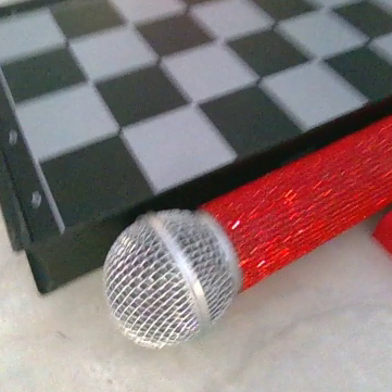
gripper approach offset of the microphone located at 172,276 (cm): 4.4
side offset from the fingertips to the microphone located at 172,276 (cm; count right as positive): -0.6
